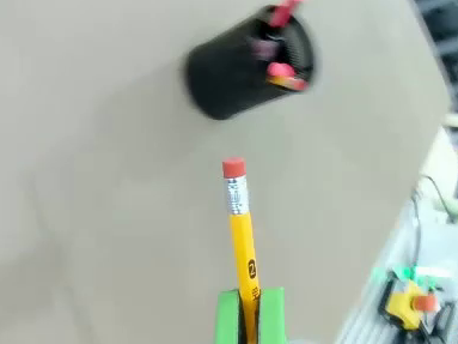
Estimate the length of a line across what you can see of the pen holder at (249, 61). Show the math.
True size ≈ 12.6 cm
Opposite edges: (190, 95), (307, 37)
Apparent size = √((307 − 190)² + (95 − 37)²) = 131 px
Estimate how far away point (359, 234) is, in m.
0.573
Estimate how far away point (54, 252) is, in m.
0.313
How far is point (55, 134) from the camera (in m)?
0.320
